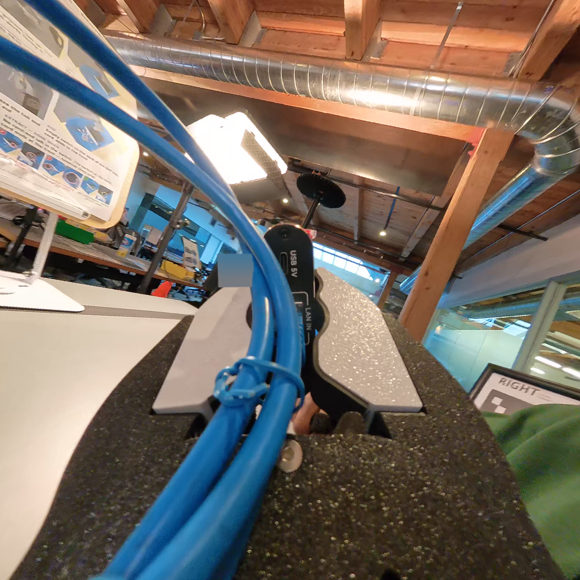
distance from point <576, 46> to the instruction sheet at <59, 125> (centimeters)	296.3
point <195, 528> to the switch at <296, 266> straight line (centimeters)	8.3
the switch at <296, 266> depth (from camera) (centimeters)	10.5
